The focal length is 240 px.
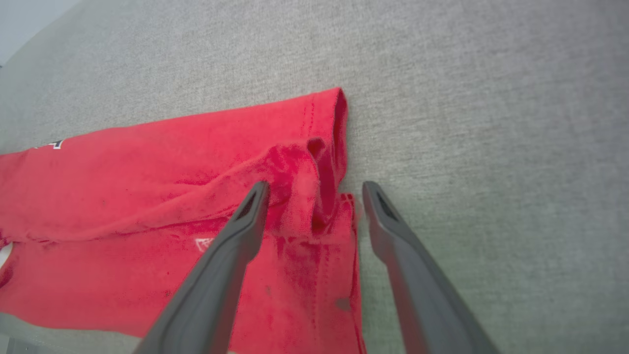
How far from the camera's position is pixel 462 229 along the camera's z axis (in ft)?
0.33

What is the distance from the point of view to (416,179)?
110 millimetres

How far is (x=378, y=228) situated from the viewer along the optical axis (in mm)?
82

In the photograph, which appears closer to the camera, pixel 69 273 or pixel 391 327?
pixel 391 327

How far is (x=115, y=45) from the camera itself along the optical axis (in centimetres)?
22.7

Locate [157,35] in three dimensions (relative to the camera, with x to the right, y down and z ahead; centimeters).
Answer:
(-13.5, -12.1, 20.3)

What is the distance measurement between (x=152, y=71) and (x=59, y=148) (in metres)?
0.10

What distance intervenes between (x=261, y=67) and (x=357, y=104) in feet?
0.23

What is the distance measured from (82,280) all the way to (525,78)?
292 mm

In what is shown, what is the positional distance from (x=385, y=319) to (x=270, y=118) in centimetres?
11.5

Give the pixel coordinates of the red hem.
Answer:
(299, 196)

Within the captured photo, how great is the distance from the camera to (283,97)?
13.9 centimetres

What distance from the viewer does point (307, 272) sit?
0.376 ft

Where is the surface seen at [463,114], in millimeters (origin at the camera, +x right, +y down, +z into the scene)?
(69, -28, 109)

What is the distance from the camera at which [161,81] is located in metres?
0.18

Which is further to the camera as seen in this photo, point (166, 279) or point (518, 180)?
point (166, 279)

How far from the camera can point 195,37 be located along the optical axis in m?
0.18
